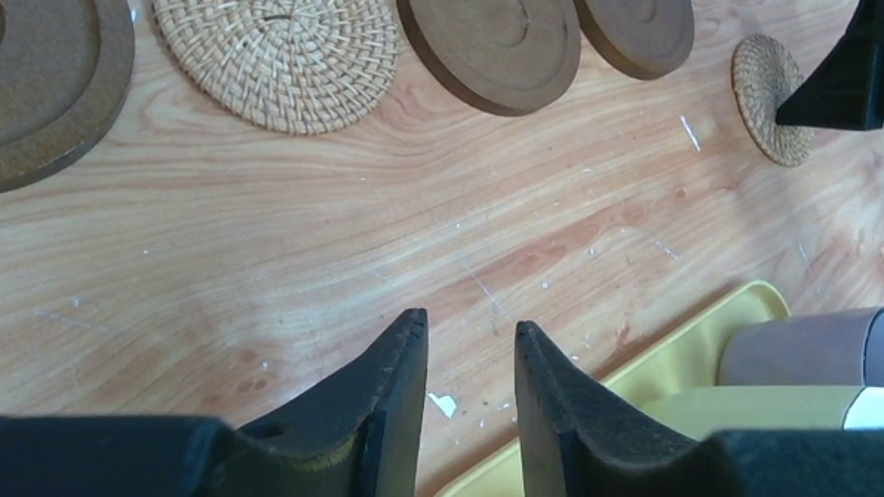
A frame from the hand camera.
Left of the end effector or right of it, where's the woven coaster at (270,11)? left
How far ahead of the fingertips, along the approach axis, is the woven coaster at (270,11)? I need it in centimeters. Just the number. 13.9
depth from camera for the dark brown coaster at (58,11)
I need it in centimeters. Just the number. 18.5
